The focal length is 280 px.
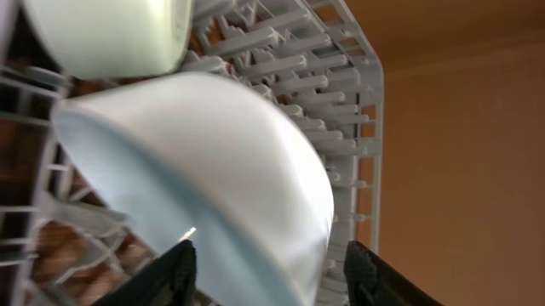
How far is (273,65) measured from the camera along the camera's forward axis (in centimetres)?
29.9

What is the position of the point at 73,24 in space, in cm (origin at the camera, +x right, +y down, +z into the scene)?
(-7.9, -5.2, 11.0)

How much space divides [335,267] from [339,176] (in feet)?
0.502

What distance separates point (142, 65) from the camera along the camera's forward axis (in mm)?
139

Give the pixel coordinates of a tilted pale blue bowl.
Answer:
(222, 161)

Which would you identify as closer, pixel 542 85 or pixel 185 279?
pixel 185 279

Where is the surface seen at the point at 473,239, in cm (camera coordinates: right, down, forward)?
(41.5, 17.7, 55.6)

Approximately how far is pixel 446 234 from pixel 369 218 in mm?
241

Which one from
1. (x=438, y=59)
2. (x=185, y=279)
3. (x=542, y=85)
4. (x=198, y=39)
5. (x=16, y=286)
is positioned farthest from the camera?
(x=438, y=59)

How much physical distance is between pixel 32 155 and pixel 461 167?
2.300ft

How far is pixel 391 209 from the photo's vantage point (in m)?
0.651

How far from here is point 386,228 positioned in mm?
649

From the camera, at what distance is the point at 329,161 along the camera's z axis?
1.642ft

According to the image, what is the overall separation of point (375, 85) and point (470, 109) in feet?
0.880

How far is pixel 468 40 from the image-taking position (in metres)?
0.576

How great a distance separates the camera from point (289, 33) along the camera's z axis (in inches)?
15.70

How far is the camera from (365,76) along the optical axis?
0.509 m

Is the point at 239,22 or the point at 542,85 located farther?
the point at 542,85
